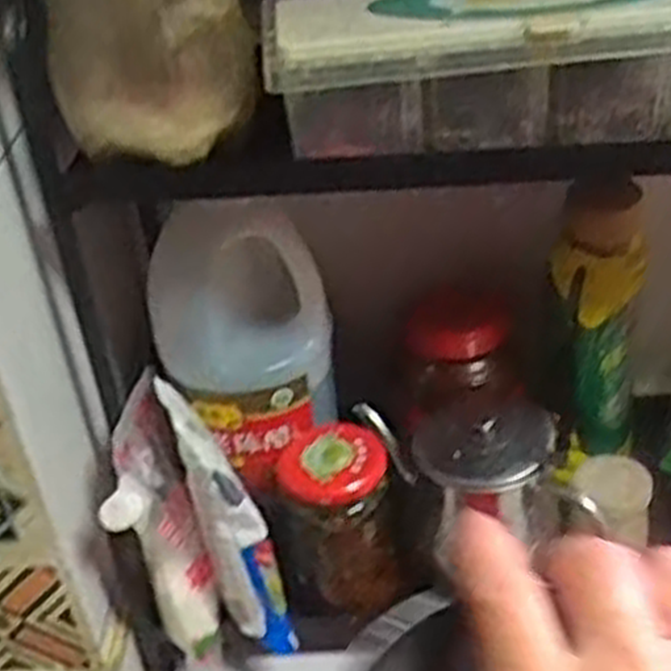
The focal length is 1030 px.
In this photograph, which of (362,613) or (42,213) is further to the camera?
(362,613)

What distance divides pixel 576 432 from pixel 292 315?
24.0 cm

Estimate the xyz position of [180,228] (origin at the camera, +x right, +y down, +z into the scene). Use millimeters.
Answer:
(-93, -65, 635)

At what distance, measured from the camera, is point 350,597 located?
687 millimetres

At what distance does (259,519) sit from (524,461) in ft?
0.568

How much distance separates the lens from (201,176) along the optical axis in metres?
0.569

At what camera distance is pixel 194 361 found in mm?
683

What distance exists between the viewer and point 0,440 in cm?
56.6

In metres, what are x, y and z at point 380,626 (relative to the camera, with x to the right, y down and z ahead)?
(0.031, 0.201, 0.698)

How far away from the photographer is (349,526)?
0.662 m

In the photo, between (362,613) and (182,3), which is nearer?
(182,3)

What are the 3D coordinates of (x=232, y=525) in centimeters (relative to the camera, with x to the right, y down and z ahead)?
(-6.3, 11.6, 62.8)

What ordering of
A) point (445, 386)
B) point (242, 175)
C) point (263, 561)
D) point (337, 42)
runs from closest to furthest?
1. point (337, 42)
2. point (242, 175)
3. point (263, 561)
4. point (445, 386)

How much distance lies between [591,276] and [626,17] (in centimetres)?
22.6

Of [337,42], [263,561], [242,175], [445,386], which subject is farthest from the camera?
[445,386]

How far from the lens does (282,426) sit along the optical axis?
0.713 metres

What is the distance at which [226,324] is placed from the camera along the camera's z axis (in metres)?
0.674

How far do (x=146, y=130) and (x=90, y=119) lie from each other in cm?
3.0

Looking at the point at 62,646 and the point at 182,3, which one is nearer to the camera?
the point at 182,3

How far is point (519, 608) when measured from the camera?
20.7 centimetres

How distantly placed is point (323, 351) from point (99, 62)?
0.256 metres

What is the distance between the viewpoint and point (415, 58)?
508 millimetres

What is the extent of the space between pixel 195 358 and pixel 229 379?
0.087ft
